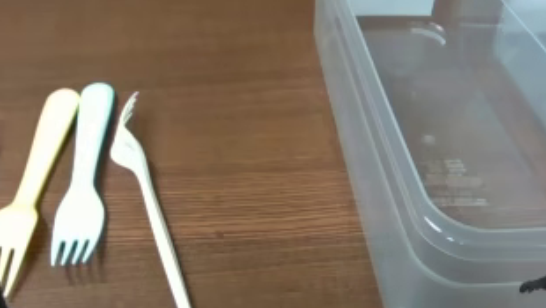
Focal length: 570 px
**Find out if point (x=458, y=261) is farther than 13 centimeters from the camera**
yes

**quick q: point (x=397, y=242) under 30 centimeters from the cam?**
yes

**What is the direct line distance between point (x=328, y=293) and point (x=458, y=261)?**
10.5 centimeters

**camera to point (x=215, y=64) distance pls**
42.9 centimeters

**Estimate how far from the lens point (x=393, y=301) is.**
25.9 centimeters

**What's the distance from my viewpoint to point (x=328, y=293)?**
28.6 centimeters

